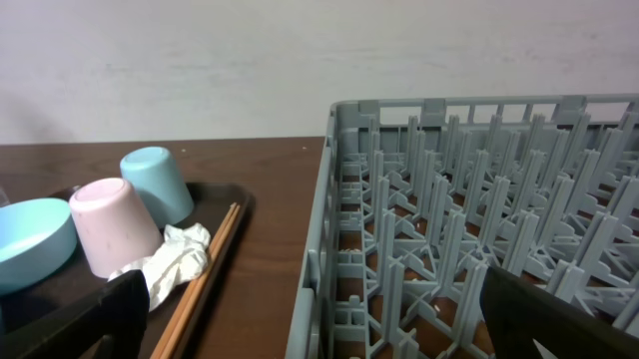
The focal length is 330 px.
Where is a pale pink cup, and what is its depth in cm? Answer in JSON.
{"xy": [118, 233], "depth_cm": 31.4}
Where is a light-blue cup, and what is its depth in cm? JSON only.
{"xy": [150, 170], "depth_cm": 36.6}
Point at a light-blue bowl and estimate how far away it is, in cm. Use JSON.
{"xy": [41, 220], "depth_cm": 38.3}
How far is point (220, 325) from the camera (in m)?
0.274
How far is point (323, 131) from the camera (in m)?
0.614
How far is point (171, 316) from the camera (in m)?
0.283
